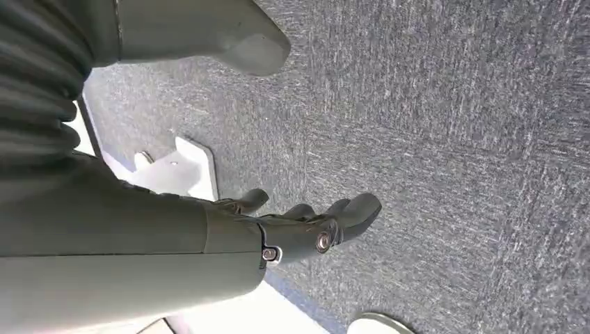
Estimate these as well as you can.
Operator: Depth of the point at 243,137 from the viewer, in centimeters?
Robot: Close to 117.2cm.
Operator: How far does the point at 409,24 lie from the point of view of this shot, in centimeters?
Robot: I'd estimate 60.8cm.
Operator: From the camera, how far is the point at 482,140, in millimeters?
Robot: Approximately 585mm.
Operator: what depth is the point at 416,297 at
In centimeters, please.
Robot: Roughly 82.8cm.
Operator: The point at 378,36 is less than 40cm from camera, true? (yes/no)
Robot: No.
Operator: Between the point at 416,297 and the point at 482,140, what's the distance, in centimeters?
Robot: Close to 47.9cm.
